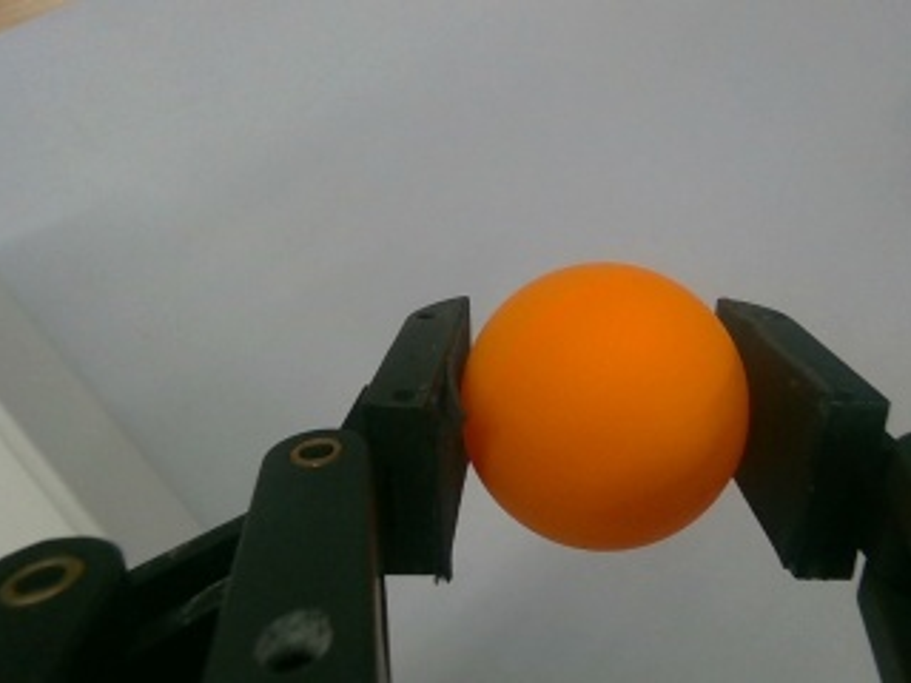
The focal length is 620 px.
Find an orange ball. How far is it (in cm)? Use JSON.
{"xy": [602, 377], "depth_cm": 8.0}
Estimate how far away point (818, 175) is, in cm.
28.2
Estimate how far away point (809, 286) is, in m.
0.258
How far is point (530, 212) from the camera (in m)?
0.255
